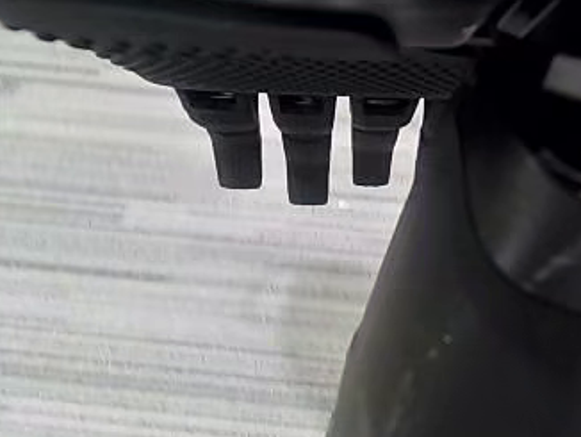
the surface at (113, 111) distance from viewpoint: 28.4 inches.
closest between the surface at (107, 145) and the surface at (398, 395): The surface at (398, 395).
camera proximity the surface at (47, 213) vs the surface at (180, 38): The surface at (180, 38).
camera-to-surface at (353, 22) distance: 2.4 inches.
